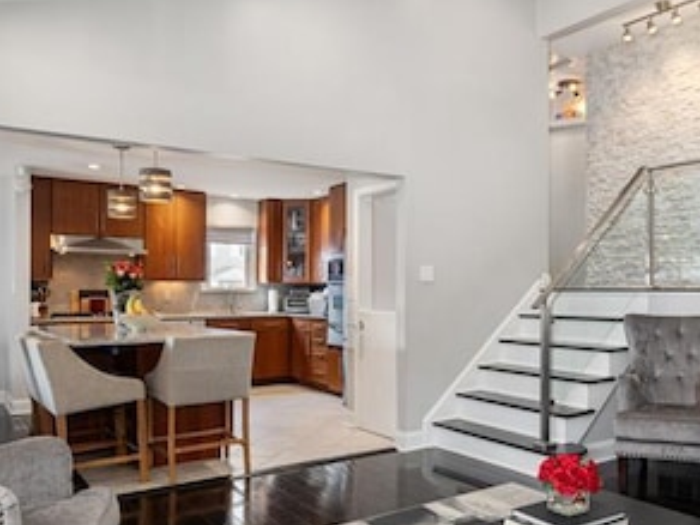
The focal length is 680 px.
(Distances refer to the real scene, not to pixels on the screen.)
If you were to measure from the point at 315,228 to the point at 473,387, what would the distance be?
4257mm

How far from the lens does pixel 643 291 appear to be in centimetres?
500

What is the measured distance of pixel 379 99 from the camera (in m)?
5.35

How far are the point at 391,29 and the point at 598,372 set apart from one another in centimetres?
307

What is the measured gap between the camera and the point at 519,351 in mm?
5408

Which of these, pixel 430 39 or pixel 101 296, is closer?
pixel 430 39

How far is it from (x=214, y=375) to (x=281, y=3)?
2592 millimetres

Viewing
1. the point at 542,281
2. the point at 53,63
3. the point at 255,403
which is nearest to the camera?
the point at 53,63

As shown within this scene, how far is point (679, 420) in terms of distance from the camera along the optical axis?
3.66 m

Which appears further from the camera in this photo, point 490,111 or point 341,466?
point 490,111

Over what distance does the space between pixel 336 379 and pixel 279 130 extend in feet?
12.8

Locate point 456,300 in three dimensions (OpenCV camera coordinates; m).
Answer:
(0.91, 0.32, 5.54)

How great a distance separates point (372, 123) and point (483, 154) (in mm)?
1036

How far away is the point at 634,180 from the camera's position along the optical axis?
5.26m

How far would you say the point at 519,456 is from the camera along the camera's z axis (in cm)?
445

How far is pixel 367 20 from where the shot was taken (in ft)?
17.5

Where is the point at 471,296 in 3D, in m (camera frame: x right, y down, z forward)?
(1.04, 0.29, 5.60)

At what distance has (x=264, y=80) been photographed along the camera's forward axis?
4.90m

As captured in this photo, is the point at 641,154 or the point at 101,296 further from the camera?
the point at 101,296

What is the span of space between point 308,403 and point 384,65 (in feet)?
12.4

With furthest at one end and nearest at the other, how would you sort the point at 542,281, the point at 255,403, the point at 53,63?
the point at 255,403 > the point at 542,281 > the point at 53,63

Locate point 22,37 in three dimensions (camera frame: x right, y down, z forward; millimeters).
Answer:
(-1737, -1224, 4204)

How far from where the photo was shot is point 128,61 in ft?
14.6
